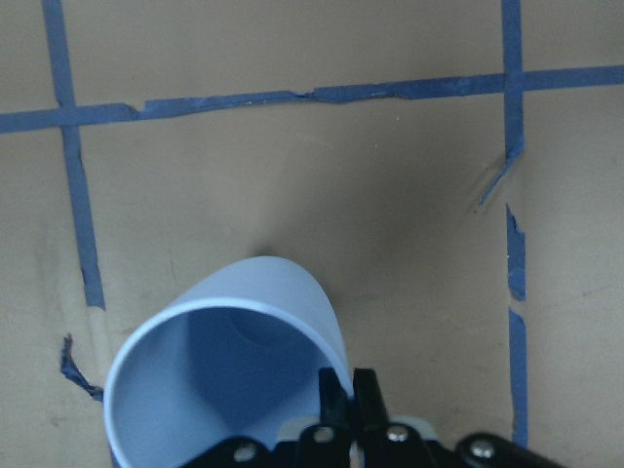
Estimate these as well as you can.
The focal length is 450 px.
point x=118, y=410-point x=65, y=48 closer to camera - Point x=118, y=410
